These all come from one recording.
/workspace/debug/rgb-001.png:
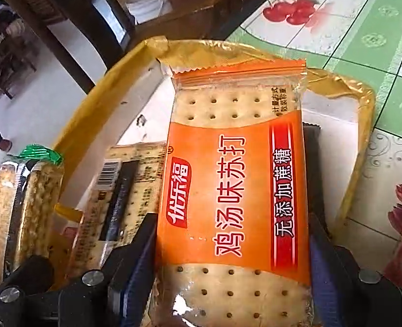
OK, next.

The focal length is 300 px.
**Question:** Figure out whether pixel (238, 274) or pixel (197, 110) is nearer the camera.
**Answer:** Pixel (238, 274).

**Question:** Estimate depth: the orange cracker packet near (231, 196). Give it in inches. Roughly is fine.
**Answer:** 4 inches.

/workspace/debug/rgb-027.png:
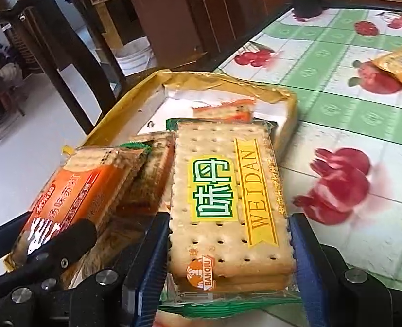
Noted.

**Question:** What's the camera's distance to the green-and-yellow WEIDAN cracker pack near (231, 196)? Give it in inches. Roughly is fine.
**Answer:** 5 inches.

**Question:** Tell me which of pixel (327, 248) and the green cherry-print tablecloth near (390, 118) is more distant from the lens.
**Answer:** The green cherry-print tablecloth near (390, 118).

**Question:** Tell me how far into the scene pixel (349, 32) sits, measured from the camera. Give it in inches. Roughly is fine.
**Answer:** 16 inches.

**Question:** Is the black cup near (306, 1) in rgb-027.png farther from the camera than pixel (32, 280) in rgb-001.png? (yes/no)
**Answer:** Yes.

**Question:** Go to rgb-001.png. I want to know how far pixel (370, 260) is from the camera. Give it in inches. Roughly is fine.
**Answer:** 5 inches.

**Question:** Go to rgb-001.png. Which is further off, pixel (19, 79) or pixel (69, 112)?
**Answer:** Pixel (19, 79).

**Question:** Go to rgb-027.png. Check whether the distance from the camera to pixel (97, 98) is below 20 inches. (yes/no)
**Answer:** No.

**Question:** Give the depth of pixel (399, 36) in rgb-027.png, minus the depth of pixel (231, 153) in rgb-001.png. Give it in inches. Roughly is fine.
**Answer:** 10 inches.

